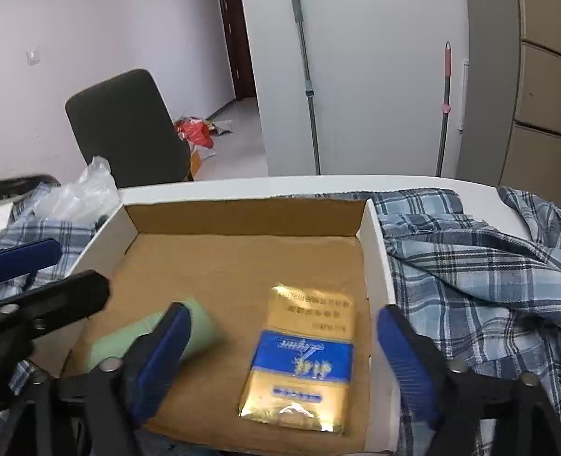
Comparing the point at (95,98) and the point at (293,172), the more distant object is the point at (293,172).
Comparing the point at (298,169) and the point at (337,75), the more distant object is the point at (298,169).
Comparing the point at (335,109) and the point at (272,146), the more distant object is the point at (272,146).
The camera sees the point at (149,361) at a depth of 0.074 m.
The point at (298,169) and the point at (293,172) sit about 0.035 m from each other.
